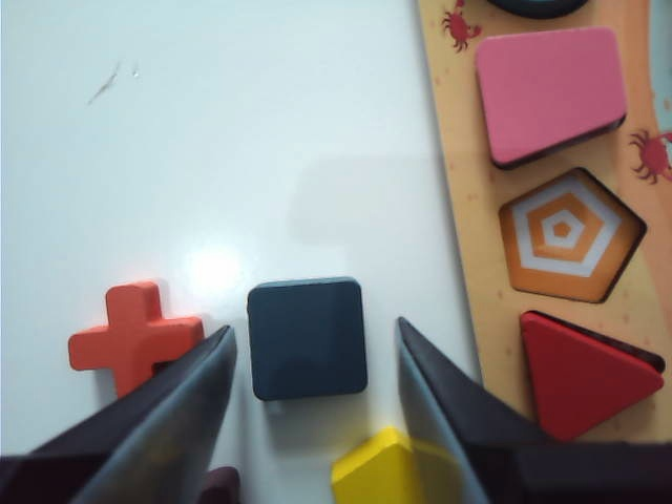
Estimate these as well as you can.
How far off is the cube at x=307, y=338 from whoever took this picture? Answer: The depth is 5.3 inches.
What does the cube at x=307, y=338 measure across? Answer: I'd say 1.3 inches.
